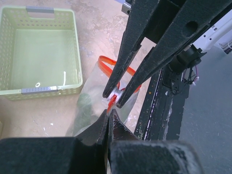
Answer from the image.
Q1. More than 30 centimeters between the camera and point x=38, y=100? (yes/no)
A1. yes

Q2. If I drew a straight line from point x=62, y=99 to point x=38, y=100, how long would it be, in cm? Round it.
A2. Looks like 7 centimeters.

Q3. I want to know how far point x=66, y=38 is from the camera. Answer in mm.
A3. I'd estimate 520 millimeters.

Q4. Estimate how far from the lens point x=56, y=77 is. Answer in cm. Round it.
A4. Somewhere near 45 centimeters.

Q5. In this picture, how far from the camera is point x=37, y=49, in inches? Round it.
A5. Maybe 19 inches.

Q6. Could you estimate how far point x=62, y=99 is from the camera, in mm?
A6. 427 millimeters, roughly.

